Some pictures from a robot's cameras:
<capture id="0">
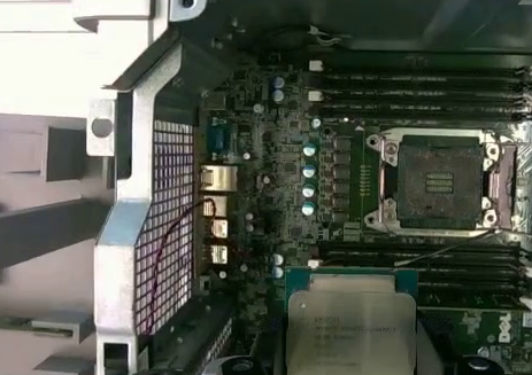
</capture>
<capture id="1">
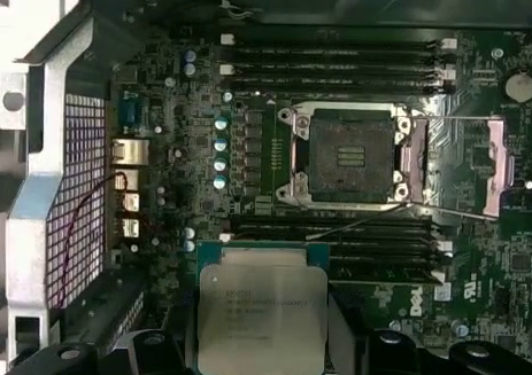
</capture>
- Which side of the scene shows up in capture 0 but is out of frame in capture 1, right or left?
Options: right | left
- left
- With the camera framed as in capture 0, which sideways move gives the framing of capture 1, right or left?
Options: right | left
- right
